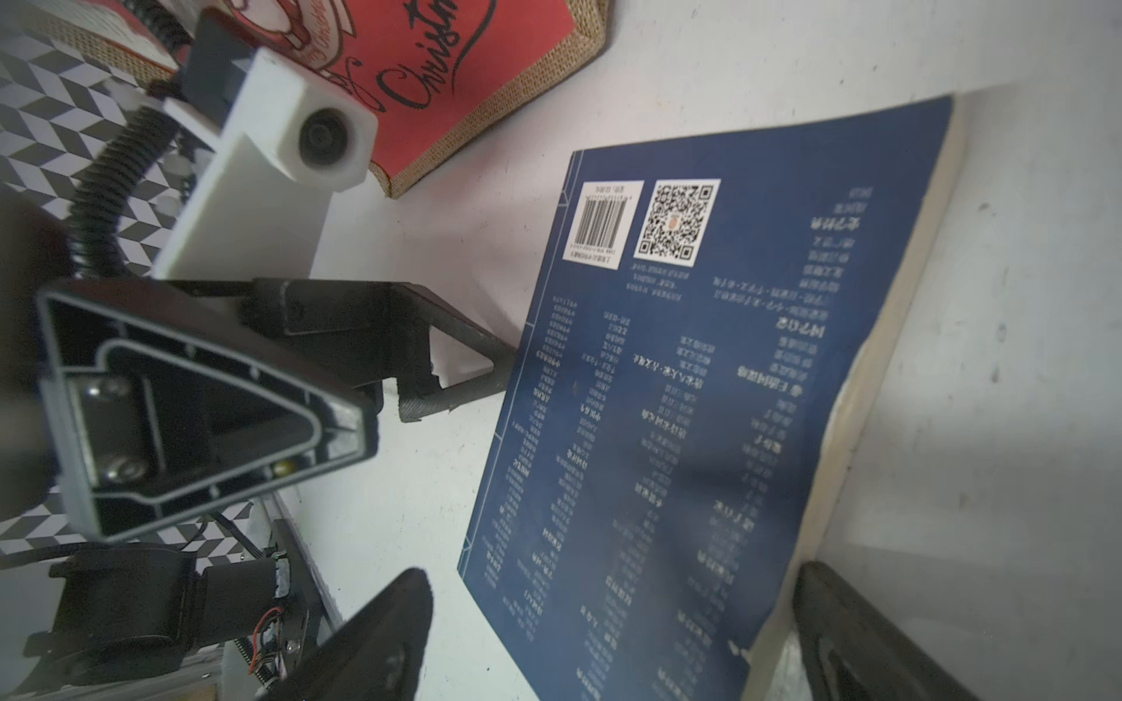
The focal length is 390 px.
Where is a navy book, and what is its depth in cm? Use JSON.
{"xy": [738, 252], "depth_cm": 10.7}
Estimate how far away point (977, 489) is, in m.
0.076
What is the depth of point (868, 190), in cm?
8.8
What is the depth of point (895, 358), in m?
0.087
